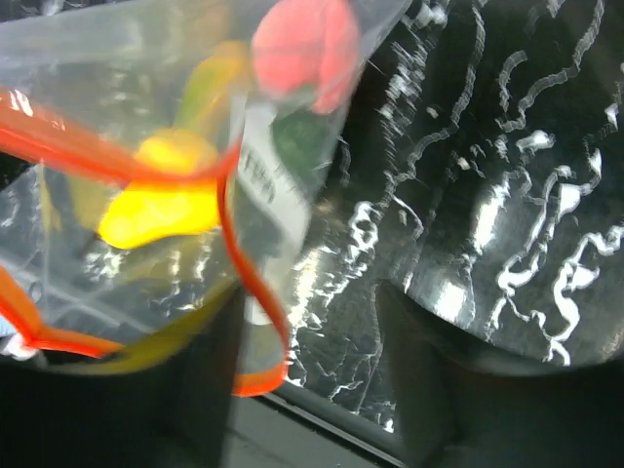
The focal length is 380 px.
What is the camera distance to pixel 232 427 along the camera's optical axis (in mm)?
430

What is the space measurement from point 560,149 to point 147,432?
1.046 ft

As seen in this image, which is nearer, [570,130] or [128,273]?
[570,130]

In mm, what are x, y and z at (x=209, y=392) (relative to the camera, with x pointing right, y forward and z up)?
(-27, 95, -39)

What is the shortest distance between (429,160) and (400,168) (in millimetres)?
25

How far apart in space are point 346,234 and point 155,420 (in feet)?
0.966

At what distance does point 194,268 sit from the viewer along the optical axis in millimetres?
419

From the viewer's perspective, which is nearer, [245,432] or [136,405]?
[136,405]

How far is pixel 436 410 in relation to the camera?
7.8 centimetres

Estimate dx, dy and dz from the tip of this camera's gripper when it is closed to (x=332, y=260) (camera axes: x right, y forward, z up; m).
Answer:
(0.018, 0.211, -0.002)

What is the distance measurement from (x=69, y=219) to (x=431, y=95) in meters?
0.448

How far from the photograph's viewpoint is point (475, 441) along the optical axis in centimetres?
6.2

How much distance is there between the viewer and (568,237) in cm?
28.8

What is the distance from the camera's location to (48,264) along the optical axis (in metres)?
0.505

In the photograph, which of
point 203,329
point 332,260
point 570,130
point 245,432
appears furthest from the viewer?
point 245,432

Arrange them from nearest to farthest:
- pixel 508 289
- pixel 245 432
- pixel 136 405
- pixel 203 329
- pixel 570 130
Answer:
pixel 136 405
pixel 203 329
pixel 570 130
pixel 508 289
pixel 245 432

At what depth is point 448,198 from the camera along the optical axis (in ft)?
1.033

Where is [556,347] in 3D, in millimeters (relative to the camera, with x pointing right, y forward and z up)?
(192, 302, -88)

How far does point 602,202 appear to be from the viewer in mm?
277

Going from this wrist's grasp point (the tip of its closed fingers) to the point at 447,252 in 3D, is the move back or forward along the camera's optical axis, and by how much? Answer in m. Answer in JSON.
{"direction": "forward", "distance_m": 0.172}

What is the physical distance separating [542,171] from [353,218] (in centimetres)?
15.4

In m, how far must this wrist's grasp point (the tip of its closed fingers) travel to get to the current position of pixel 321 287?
0.221

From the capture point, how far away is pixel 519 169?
11.54 inches

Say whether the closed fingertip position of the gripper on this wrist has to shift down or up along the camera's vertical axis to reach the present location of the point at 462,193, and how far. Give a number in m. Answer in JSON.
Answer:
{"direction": "up", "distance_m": 0.056}

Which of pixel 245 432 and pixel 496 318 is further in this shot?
pixel 245 432

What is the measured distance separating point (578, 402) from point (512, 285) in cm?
29.7

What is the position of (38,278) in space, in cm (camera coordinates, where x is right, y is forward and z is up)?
(-37.9, 51.6, -5.5)
